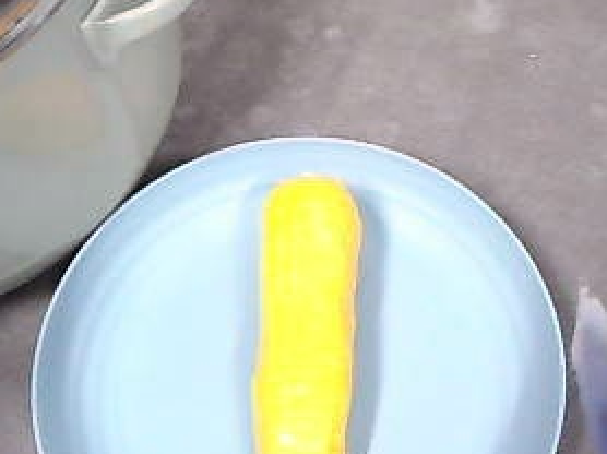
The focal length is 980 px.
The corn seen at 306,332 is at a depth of 365 millimetres.
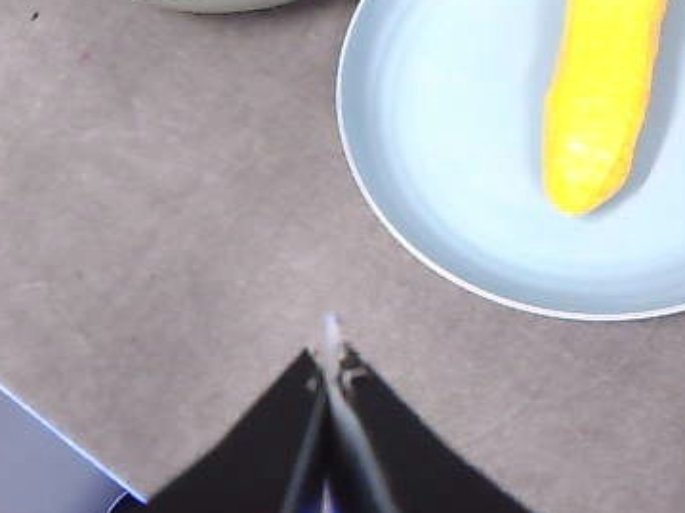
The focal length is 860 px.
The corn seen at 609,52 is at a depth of 316 millimetres.
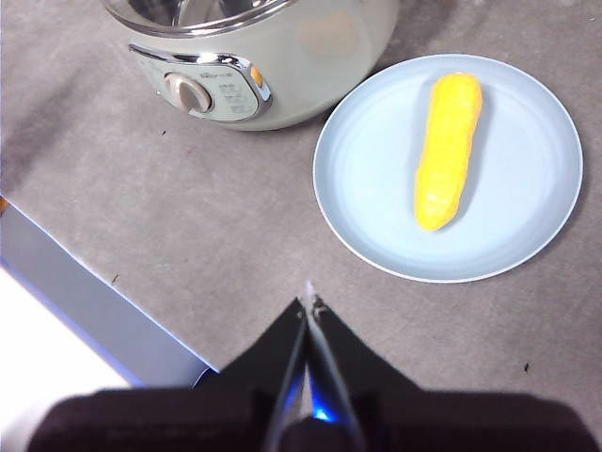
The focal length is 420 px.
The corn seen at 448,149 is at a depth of 319 millimetres.
